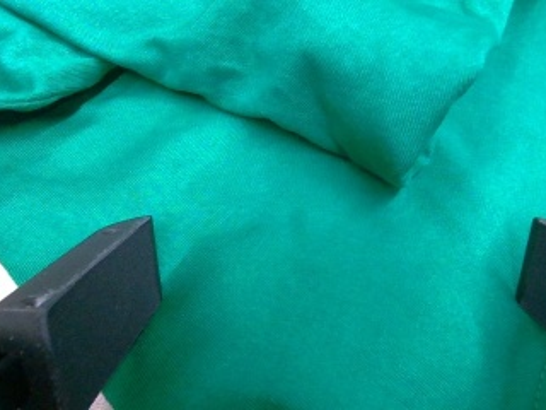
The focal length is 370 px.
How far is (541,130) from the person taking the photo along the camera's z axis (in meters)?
0.111

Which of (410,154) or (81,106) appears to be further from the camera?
(81,106)

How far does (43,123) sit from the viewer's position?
4.87 inches

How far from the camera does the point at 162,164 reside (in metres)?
0.115

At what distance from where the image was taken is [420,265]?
0.095 meters

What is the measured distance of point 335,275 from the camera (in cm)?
9.6

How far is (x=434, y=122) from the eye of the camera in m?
0.086

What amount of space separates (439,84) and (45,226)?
10.9 centimetres

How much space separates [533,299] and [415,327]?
0.083 ft

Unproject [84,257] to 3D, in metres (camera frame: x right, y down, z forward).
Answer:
(-0.032, 0.009, 0.067)

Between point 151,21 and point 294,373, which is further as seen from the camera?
point 151,21

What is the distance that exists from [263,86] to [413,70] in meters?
0.043

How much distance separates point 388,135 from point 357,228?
27mm

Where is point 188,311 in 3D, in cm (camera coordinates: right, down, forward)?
(-2.0, 2.6, 9.1)

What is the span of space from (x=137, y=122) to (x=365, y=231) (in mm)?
80

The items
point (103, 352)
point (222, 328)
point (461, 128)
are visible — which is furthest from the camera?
point (461, 128)

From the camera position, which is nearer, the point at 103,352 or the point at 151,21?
the point at 103,352

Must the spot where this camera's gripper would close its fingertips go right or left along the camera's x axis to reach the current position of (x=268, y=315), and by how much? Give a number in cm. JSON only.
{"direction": "left", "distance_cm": 2.1}

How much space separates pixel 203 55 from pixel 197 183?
39 mm

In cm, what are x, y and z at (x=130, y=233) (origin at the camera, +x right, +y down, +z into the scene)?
(-2.8, 0.6, 7.5)

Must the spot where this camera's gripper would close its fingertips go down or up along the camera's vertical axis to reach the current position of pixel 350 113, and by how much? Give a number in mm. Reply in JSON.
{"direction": "up", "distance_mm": 31}

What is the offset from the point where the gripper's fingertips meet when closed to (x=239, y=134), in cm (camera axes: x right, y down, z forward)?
(-3.0, -3.0, 0.6)

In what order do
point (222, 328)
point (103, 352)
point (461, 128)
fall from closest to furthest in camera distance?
1. point (103, 352)
2. point (222, 328)
3. point (461, 128)

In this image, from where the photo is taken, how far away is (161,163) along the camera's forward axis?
0.116m

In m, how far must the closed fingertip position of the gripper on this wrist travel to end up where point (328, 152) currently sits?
0.024

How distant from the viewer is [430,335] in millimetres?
82

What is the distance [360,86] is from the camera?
90 millimetres
